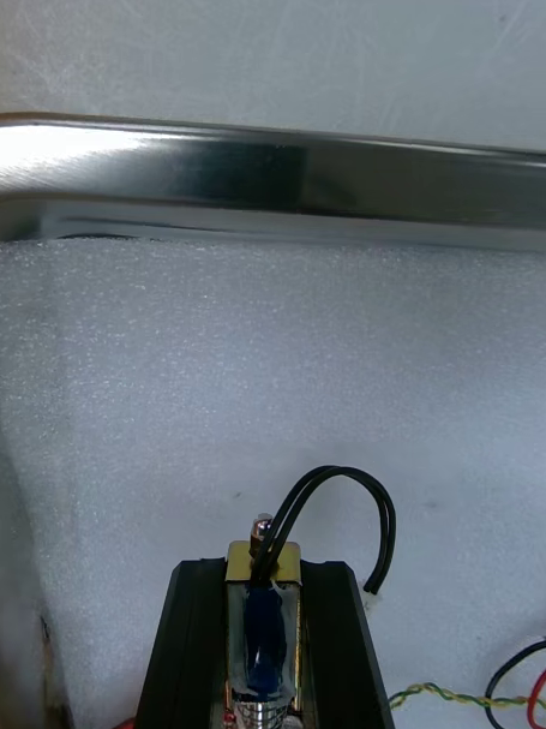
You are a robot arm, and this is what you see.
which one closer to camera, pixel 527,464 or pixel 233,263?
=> pixel 233,263
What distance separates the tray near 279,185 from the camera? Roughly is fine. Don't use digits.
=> three inches
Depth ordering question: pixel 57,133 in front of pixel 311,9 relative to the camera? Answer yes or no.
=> yes
